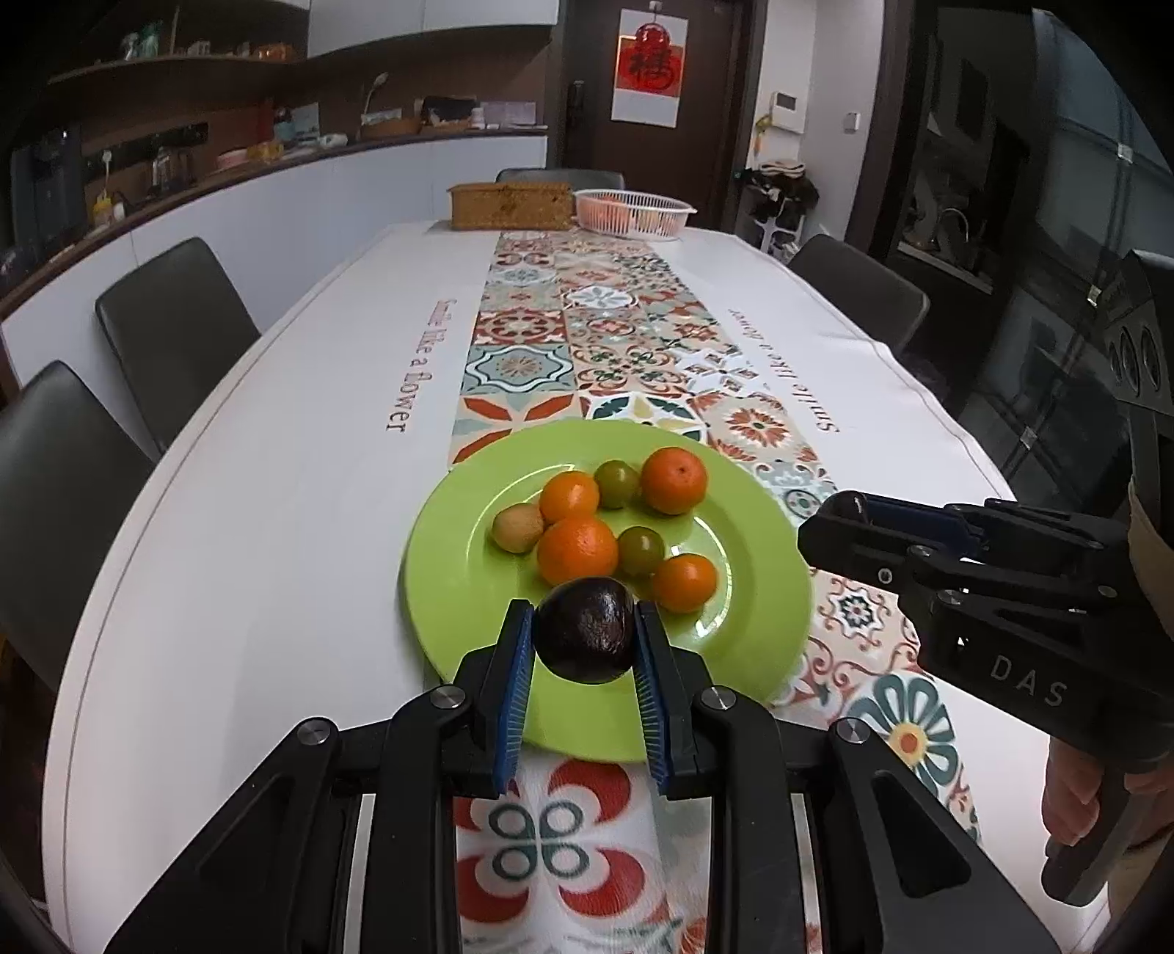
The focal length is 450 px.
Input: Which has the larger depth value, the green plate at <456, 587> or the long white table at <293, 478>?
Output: the long white table
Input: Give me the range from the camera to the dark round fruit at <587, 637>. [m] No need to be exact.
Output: ~0.11 m
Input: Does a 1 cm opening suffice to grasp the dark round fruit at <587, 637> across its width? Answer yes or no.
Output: no
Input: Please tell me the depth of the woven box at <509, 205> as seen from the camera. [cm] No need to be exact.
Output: ~78 cm
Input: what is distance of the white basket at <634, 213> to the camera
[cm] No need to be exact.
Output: ~77 cm
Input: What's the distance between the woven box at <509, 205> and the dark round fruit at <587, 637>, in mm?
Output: ~935 mm
